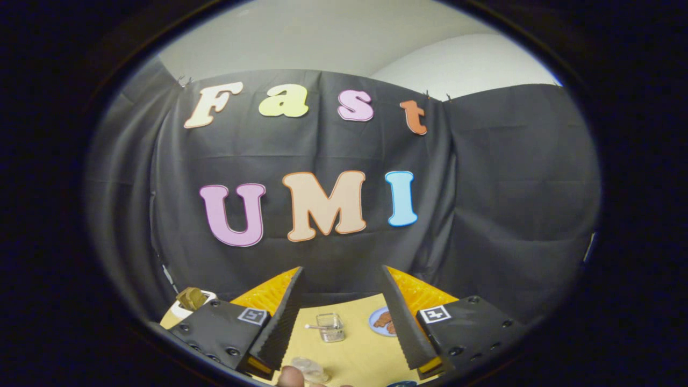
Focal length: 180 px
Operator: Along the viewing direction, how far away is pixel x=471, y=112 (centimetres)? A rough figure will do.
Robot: 108 cm
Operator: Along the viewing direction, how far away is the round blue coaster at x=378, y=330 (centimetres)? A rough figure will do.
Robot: 42 cm
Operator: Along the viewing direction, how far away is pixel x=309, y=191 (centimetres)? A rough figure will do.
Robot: 74 cm
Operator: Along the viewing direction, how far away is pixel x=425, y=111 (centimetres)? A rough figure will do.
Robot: 114 cm
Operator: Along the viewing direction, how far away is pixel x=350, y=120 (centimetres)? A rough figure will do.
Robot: 86 cm
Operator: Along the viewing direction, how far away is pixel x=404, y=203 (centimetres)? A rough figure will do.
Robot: 93 cm
